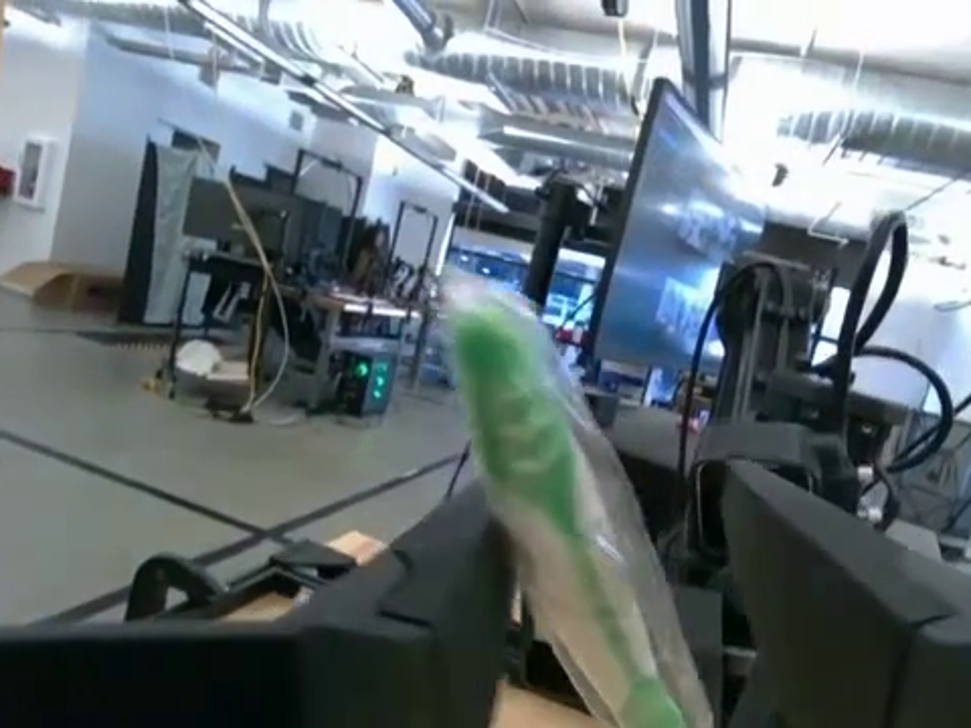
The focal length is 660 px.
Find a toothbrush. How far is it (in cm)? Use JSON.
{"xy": [545, 498], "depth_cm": 8.4}
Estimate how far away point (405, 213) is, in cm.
547.5
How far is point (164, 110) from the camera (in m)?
5.584
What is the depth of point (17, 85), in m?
5.550
